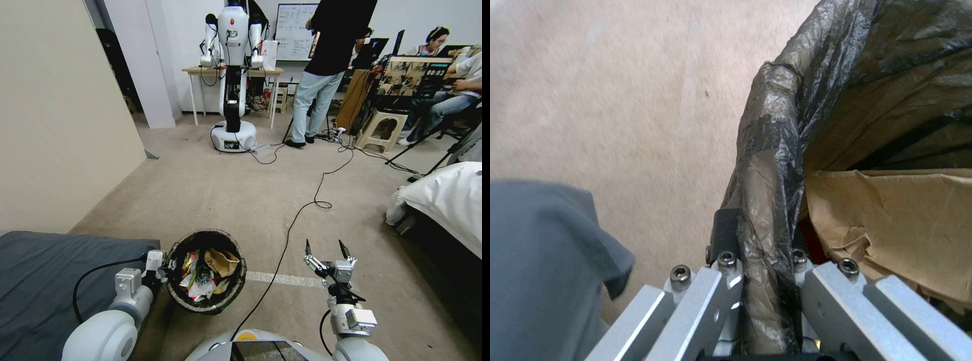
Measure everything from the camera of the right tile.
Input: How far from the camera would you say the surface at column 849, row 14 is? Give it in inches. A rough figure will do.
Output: 7
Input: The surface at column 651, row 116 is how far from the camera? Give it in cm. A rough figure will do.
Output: 69
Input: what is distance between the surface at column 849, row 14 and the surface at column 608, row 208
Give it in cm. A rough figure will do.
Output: 55
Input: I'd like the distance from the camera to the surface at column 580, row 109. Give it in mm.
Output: 704
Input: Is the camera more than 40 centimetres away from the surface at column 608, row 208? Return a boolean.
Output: true
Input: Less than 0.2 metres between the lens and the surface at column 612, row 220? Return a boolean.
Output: false
